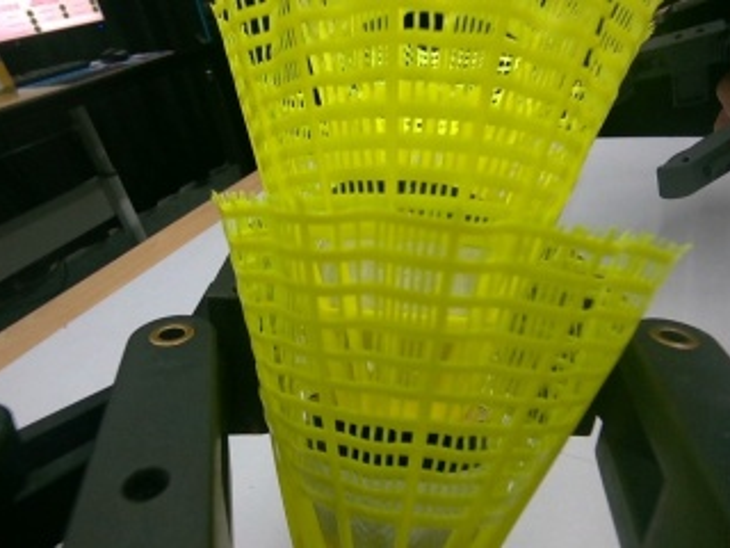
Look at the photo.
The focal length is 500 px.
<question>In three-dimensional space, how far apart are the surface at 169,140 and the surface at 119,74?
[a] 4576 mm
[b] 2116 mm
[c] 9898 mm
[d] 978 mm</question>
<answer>[d] 978 mm</answer>
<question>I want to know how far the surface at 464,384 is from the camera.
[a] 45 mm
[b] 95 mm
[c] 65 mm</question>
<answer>[c] 65 mm</answer>
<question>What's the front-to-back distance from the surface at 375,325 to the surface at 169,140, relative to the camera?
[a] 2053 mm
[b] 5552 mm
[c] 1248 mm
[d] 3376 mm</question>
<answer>[a] 2053 mm</answer>
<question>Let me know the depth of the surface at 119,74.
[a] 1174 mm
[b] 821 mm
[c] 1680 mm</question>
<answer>[a] 1174 mm</answer>
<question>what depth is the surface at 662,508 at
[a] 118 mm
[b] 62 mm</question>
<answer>[b] 62 mm</answer>
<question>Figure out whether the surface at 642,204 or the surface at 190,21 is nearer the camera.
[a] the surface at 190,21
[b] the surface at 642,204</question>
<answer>[b] the surface at 642,204</answer>
